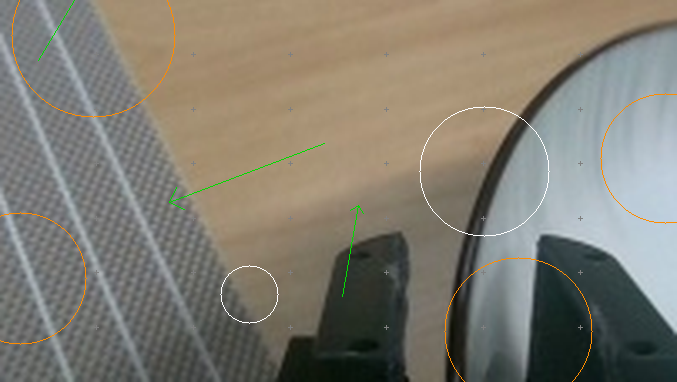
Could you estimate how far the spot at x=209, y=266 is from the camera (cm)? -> 16.4
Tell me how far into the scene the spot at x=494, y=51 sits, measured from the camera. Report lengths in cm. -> 22.7
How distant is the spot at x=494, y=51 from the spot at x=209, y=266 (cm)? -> 11.6
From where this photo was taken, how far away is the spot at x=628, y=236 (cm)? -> 16.5
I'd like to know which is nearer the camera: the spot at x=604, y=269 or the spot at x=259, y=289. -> spot at x=604, y=269
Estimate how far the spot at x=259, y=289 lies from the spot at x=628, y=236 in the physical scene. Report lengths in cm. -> 8.6
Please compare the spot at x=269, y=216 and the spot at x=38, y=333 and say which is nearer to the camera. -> spot at x=38, y=333
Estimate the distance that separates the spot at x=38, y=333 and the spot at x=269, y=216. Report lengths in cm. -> 5.6
